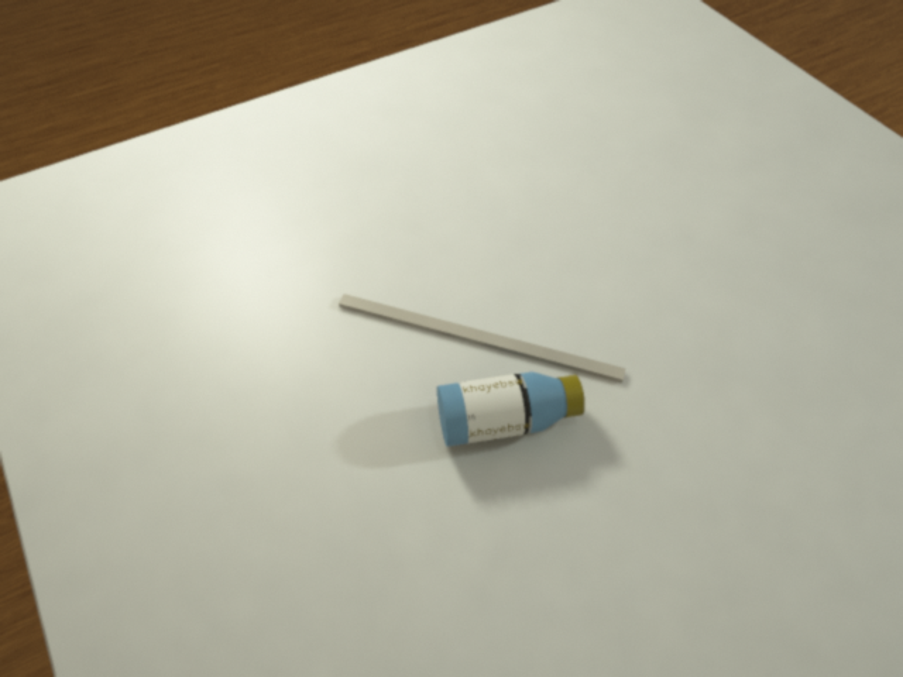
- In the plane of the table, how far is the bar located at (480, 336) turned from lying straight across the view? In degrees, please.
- Approx. 18 degrees
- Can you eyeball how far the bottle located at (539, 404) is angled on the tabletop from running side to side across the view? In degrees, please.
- Approx. 11 degrees
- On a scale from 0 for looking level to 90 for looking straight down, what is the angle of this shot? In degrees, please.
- Approx. 55 degrees
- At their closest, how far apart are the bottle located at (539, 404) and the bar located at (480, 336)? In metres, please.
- Approx. 0.025 meters
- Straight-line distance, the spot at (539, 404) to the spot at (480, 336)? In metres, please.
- Approx. 0.096 meters
